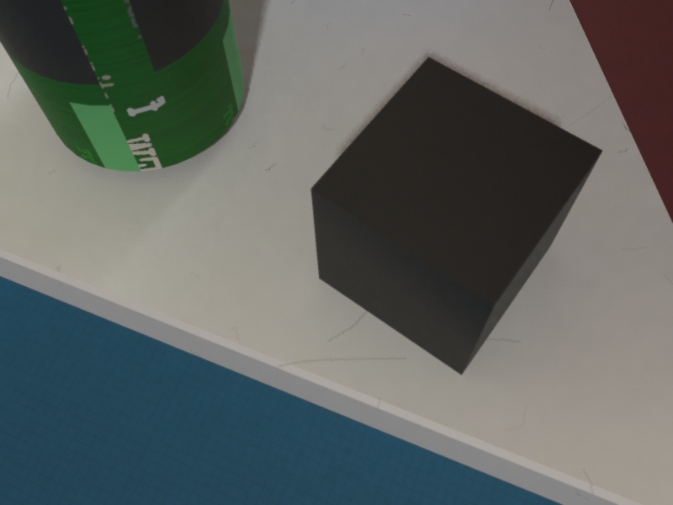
Query: Is pixel <159, 158> less than 20 inches from the camera? Answer yes or no.
Result: yes
Query: Can you tell how far the cube at <445, 209> is from the camera? Answer in a sentence.
Result: From the viewpoint of this photo, the cube at <445, 209> is 7.0 inches away.
Query: Could you estimate how far pixel <394, 147> is from the camera? Answer in a sentence.
Result: Pixel <394, 147> lies at roughly 7.4 inches from the camera.
Query: how far away is pixel <16, 89> from the cube at <445, 209>
Answer in a sentence.
Result: The distance from the cube at <445, 209> to pixel <16, 89> is 7.2 inches.
Query: distance from camera to pixel <432, 426>? Answer in a sentence.
Result: The depth of pixel <432, 426> is 8.2 inches.
Query: How far are pixel <394, 147> and pixel <159, 158> from each other? Answer in a sentence.
Result: A straight line from pixel <394, 147> to pixel <159, 158> would be 3.6 inches long.
Query: Depth reading at pixel <453, 215>? Answer in a sentence.
Result: Seen from the camera, pixel <453, 215> lies at a depth of 7.0 inches.
